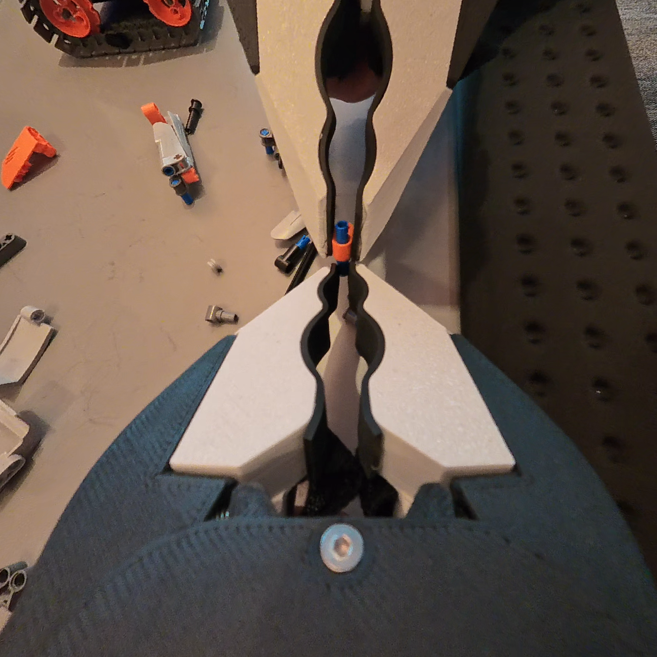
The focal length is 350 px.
Can you see whether the table at (108, 248) or the blue pin at (341, 229) is farther from the camera?
=> table
Camera distance of the spot at (36, 244), in m? Digits only.
=> 0.225
Out of the spot at (432, 384) and the spot at (544, 6), which is closer in?
=> spot at (432, 384)
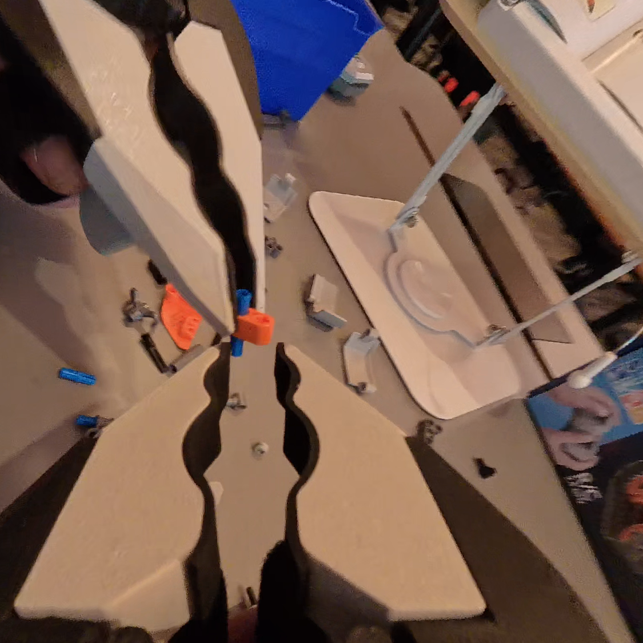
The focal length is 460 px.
Can you see whether the spot at (142, 131) or the spot at (287, 631) is farther from the camera?
=> spot at (287, 631)
Camera distance of the spot at (412, 159), in m? Digits only.
=> 0.625
Out of the spot at (484, 230) and the spot at (39, 360), which is closer in?
=> spot at (39, 360)
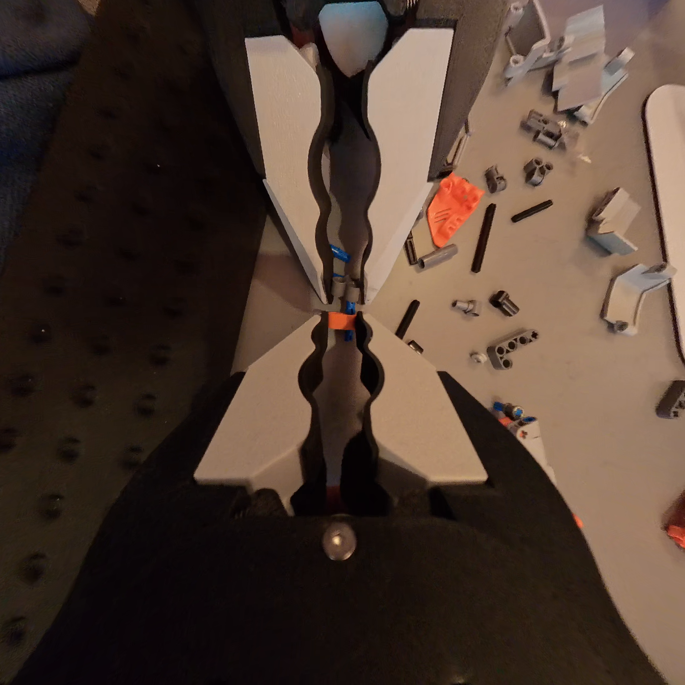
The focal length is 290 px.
Can you see whether the orange panel at (452, 209) or the grey connector at (346, 289) is farther from the camera?
=> orange panel
Camera distance of the grey angled beam at (513, 348), in m? Digits only.
=> 0.168
Out of the spot at (24, 11) and the white tray at (667, 185), which is closer in?
=> spot at (24, 11)
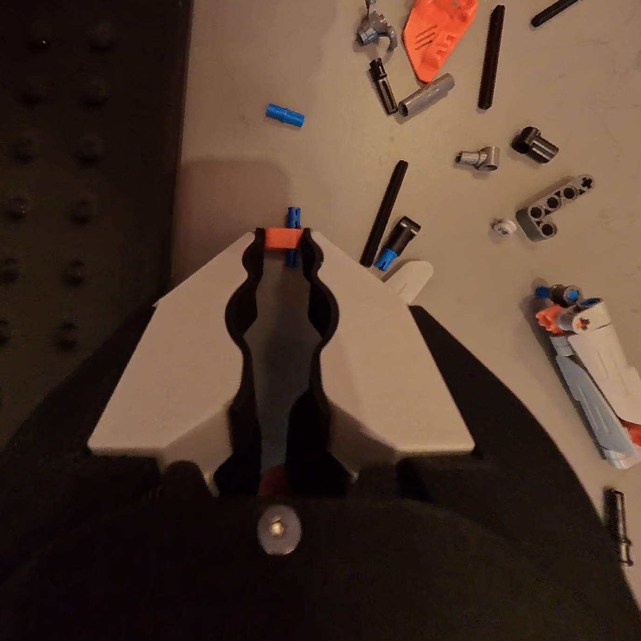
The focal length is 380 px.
Camera distance of the black studded mat at (53, 63), in m? Digits only.
=> 0.119
